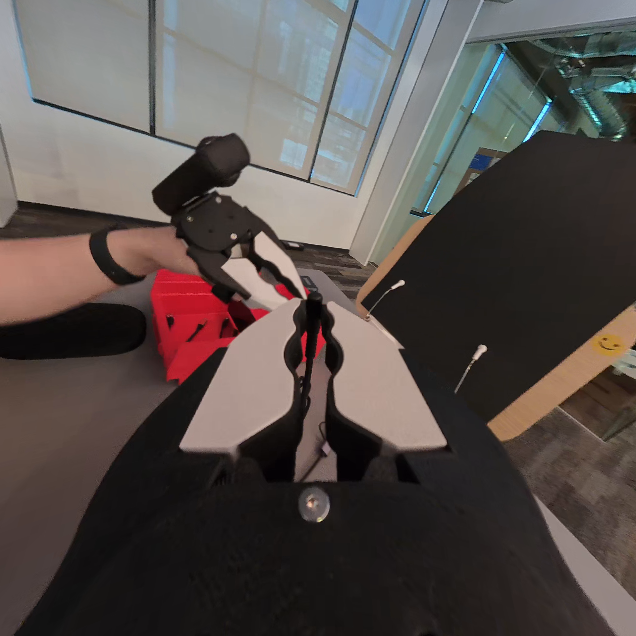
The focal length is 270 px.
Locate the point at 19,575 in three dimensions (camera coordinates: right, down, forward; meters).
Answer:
(-0.252, 0.218, 0.225)

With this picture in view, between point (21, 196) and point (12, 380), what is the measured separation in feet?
9.015

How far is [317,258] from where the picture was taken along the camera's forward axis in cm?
332.9

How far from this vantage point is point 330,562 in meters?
0.043

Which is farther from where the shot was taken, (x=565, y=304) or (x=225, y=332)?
(x=225, y=332)

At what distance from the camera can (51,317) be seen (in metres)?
0.426

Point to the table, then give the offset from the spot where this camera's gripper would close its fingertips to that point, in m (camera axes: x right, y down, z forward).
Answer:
[86,413], offset (-0.299, 0.130, 0.201)

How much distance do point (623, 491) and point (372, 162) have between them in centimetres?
355.3

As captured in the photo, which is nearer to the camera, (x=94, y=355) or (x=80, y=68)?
(x=94, y=355)

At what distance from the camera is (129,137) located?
2150mm

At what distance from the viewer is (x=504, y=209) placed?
16.62 inches

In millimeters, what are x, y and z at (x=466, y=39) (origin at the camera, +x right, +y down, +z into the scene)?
(1440, -2702, 2592)

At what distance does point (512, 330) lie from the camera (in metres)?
0.357

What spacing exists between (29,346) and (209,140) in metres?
0.417

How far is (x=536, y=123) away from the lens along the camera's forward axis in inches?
164.82

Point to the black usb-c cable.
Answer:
[311, 330]

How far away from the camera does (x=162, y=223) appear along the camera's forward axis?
2.624 meters

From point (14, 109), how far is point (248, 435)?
305.1cm

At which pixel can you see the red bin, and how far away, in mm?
[192, 309], 559 mm

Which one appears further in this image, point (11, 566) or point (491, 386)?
point (491, 386)
